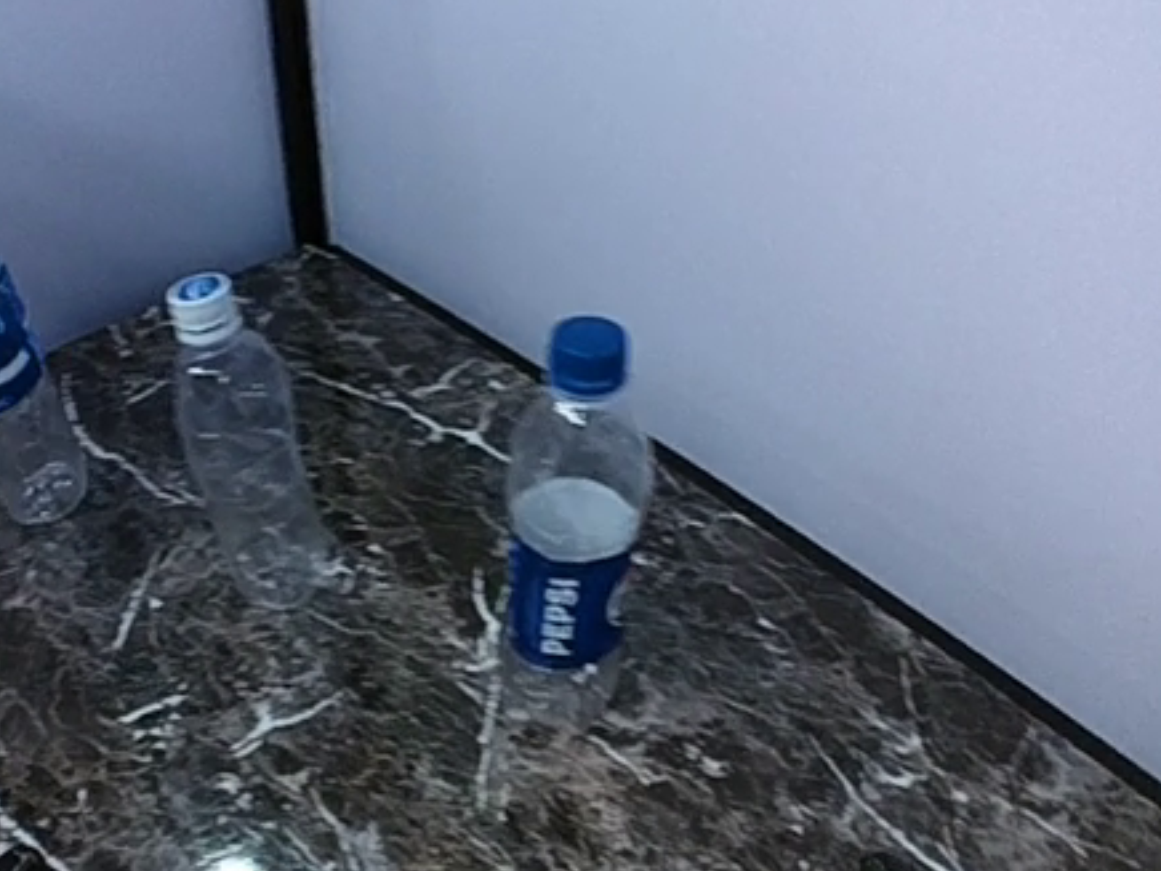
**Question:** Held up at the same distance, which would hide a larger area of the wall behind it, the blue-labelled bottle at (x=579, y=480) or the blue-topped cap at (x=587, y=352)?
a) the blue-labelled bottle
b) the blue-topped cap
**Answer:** a

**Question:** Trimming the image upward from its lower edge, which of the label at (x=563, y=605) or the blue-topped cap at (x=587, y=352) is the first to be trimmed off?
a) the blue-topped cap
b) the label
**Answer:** b

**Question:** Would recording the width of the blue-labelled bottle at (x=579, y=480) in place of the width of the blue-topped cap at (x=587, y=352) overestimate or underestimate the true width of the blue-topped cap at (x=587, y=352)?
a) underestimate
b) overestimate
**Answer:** b

